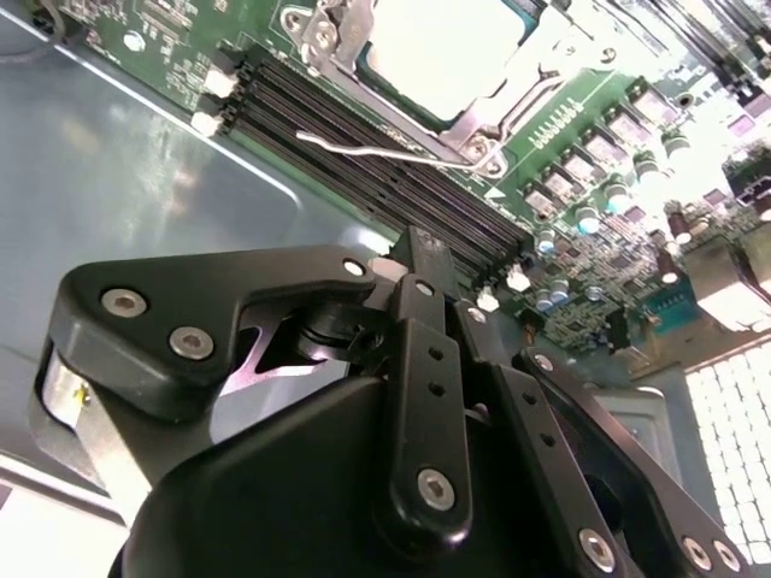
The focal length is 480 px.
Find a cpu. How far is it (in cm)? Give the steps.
Pixel: (443, 49)
Endpoints: (368, 60), (506, 60)
Size in the image = 506 - 368 = 138 px
Real size ≈ 4.8 cm
Depth = focal length · real size / size in the image = 480 · 4.8 / 138 = 16.7 cm
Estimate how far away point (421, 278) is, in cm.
12.5
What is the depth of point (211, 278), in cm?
8.7
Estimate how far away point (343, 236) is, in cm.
22.7
